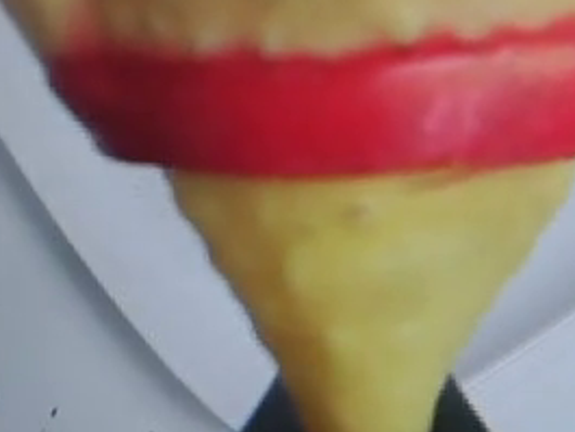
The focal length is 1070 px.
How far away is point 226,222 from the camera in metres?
0.078

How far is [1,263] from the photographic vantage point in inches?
13.28

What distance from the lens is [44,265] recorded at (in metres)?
0.337

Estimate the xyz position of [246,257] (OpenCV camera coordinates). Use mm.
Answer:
(-3, 3, 79)

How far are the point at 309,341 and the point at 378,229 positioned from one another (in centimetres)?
1.1

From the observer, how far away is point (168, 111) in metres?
0.075

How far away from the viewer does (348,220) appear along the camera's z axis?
7.6cm

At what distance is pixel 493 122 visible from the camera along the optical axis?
0.074 meters

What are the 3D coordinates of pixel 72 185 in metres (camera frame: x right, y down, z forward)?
(-0.068, -0.010, 0.344)

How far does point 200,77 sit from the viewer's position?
72mm

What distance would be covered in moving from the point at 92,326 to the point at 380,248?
0.862 feet

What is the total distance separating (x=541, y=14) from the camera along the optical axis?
72 mm

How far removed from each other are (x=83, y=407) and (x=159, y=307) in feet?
0.119

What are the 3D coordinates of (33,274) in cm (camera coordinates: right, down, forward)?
(-7.8, 1.8, 33.6)

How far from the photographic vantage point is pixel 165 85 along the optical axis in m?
0.074

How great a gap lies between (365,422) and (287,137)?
0.085 ft

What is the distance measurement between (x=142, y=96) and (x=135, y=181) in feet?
0.889
